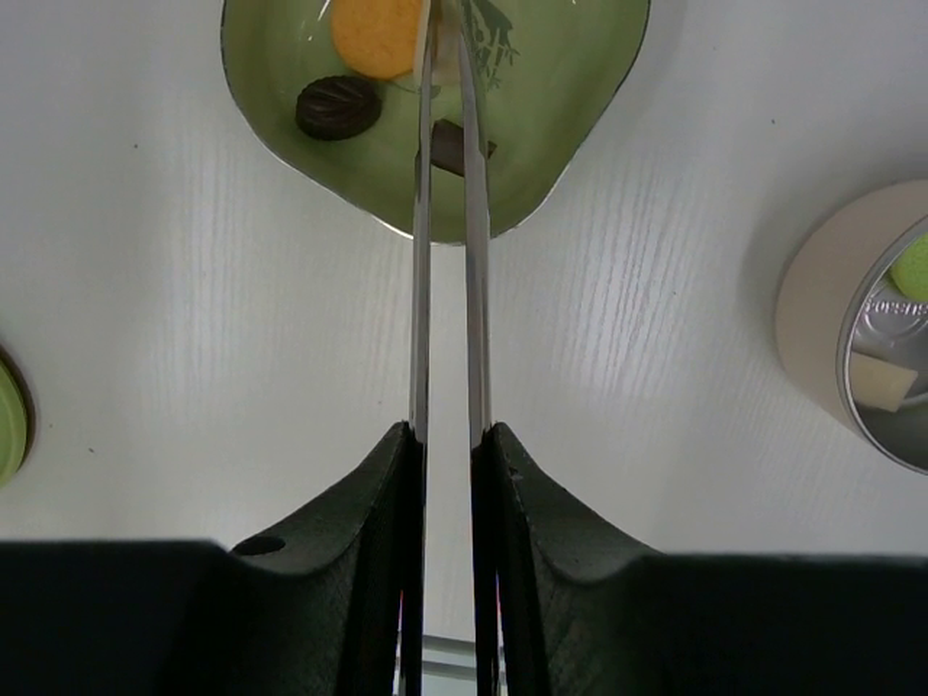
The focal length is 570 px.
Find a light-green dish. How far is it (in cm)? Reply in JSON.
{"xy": [580, 87], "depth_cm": 23.4}
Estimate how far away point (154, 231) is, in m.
0.27
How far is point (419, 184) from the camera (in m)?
0.24
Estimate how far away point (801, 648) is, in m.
0.03
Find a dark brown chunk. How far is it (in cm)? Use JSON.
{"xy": [338, 106], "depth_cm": 23.6}
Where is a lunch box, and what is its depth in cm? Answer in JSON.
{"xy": [827, 312], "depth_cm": 22.3}
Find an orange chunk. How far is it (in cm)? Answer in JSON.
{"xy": [380, 36], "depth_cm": 23.5}
